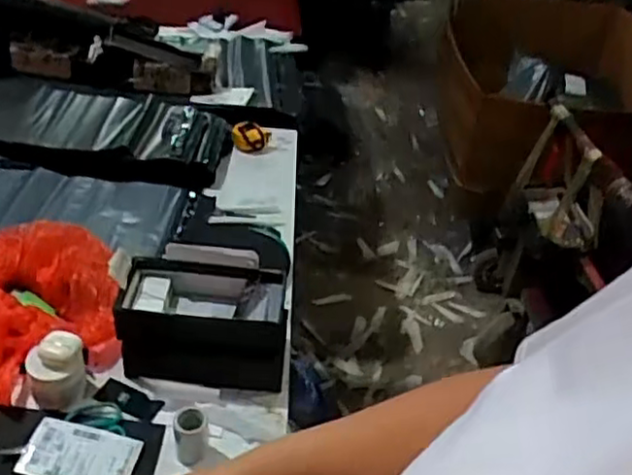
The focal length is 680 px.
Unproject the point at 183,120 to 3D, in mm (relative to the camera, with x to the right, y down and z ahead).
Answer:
(-264, -233, 1347)

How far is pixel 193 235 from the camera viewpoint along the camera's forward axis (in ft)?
3.638

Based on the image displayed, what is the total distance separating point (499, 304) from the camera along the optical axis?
224.4 cm

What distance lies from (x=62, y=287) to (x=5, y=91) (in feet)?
1.991

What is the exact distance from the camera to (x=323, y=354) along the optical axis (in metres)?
1.972

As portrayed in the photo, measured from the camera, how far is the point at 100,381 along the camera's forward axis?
0.891 m

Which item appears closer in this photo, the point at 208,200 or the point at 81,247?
the point at 81,247

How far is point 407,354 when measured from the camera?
6.602 ft

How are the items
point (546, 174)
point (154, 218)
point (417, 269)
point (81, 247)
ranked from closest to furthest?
1. point (81, 247)
2. point (154, 218)
3. point (546, 174)
4. point (417, 269)

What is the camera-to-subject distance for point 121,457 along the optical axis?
2.589 feet

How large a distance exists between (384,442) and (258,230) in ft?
2.340

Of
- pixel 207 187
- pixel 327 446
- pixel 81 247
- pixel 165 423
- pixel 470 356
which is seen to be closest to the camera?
pixel 327 446

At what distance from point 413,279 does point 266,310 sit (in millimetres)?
1442

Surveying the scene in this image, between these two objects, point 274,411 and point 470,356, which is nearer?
point 274,411

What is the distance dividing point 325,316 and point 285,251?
996mm

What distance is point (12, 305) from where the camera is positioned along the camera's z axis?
890mm

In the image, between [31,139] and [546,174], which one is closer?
[31,139]

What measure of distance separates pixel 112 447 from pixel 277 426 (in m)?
0.205

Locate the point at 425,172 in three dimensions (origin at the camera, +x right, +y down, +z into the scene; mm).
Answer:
(461, -273, 2866)

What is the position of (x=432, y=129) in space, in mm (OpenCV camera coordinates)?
(476, -441, 2792)

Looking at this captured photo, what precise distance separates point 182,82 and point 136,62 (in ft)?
0.375

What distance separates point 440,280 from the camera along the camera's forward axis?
2279mm

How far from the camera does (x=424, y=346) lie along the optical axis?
80.63 inches
